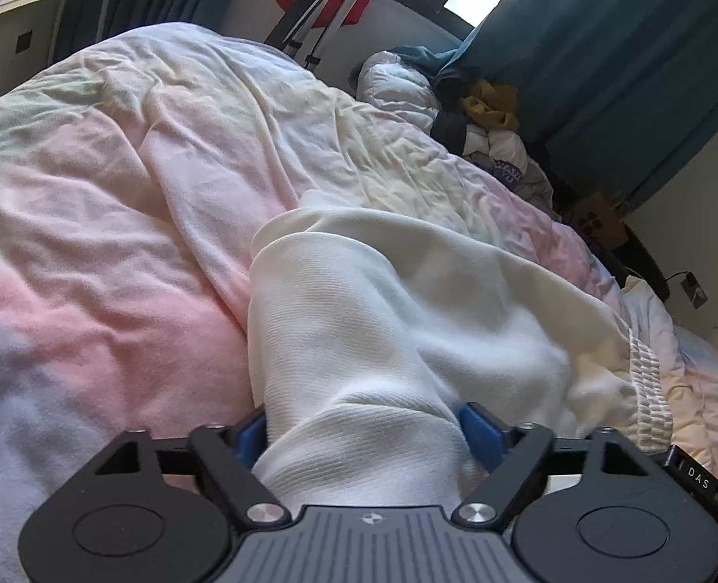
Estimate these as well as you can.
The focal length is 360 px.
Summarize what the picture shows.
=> A robotic gripper is grasping a white piece of clothing on a bed with a pastel multicolored cover.
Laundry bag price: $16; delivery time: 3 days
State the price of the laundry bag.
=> $16
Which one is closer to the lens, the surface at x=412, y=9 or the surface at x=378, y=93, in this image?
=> surface at x=378, y=93
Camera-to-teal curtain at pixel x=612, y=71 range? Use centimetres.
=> 113.7
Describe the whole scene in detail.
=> A black gripper with blue pads holds a folded white ribbed garment over a bed covered with a pastel, rainbow-toned blanket. Behind the bed, a pile of clothes, including white and mustard-yellow items, sits near a dark teal curtain. A brown box and a wall outlet with something plugged in are visible on the right.
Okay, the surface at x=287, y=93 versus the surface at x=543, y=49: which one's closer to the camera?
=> surface at x=287, y=93
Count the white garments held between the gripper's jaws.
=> One
